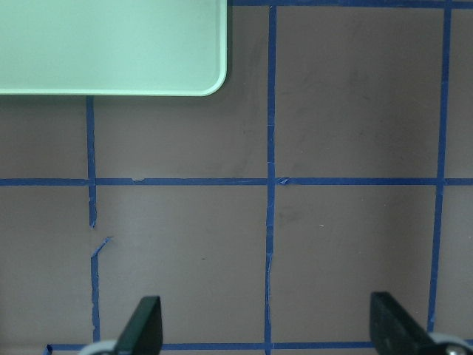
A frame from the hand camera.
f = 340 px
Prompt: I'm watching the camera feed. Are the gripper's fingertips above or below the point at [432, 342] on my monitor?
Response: above

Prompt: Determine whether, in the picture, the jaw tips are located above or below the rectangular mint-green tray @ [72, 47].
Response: below

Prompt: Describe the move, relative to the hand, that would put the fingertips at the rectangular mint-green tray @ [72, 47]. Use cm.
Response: left by 23 / up by 20 / forward by 30

